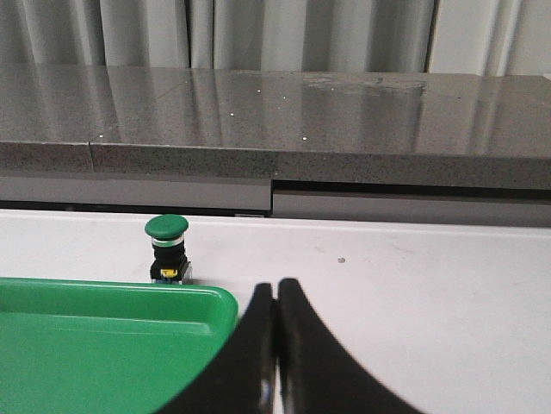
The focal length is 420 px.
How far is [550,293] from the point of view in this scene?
1.392 feet

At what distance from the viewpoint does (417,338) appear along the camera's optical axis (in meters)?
0.366

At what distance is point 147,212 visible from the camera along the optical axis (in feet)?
1.892

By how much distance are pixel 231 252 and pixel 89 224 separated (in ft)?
0.640

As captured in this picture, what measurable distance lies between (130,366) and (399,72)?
0.897 m

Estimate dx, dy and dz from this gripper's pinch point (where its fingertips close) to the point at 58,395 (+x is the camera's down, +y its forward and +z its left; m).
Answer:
(0.110, 0.190, 0.156)

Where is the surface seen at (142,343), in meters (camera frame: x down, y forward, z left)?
(0.122, 0.355, 0.108)

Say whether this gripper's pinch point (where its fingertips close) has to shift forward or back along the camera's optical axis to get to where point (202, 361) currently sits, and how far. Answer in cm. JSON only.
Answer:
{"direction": "forward", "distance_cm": 22.1}

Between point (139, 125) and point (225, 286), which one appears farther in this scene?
point (139, 125)

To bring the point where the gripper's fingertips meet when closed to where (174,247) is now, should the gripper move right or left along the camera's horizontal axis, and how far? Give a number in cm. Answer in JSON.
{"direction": "left", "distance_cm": 9.2}

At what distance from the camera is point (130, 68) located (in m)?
0.984

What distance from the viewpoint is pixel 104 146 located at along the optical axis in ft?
1.710

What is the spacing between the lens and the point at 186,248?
489 mm

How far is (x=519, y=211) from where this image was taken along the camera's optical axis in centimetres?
53.7

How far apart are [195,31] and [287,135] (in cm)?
51.5

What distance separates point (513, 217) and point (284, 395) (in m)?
0.549

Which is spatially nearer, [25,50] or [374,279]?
[374,279]

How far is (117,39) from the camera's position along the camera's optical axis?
0.982 m

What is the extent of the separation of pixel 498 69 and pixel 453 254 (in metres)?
0.680

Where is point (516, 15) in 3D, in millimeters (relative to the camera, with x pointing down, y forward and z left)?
(-389, 919, -525)

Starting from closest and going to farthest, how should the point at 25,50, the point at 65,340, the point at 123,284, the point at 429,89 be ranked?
the point at 65,340 < the point at 123,284 < the point at 429,89 < the point at 25,50

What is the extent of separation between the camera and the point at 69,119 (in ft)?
2.022

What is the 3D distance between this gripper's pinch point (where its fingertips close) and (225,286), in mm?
318

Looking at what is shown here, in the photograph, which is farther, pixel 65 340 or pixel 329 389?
pixel 65 340

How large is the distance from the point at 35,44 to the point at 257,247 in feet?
2.737

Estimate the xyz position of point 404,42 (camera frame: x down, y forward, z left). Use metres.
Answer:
(-0.351, 0.974, -0.299)

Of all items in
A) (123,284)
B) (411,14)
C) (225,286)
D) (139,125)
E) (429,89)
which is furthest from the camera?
(411,14)
